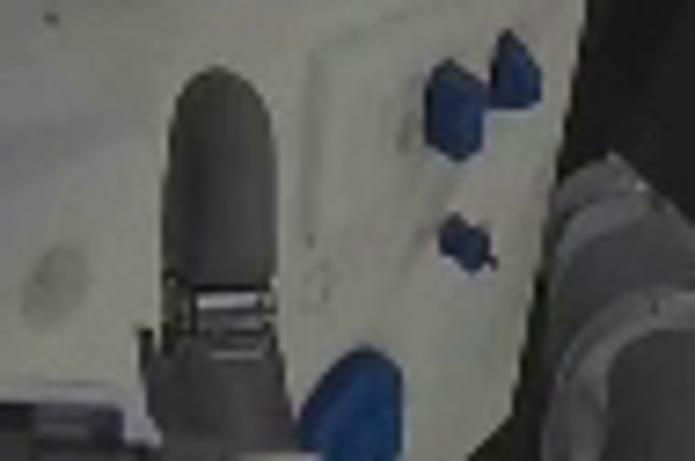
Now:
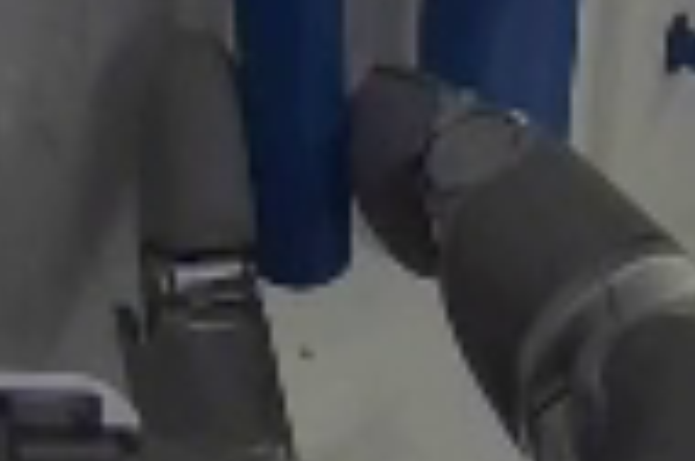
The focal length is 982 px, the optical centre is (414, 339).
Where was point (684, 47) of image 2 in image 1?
out of view
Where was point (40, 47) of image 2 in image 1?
out of view
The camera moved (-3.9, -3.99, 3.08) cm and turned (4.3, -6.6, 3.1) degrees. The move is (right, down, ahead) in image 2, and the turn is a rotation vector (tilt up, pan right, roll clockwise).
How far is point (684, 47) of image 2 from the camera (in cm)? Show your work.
In image 1: out of view, so can't triangulate
Depth by eye ≈ 23.4 cm
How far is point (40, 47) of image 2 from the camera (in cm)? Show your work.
In image 1: out of view, so can't triangulate
Depth by eye ≈ 12.4 cm
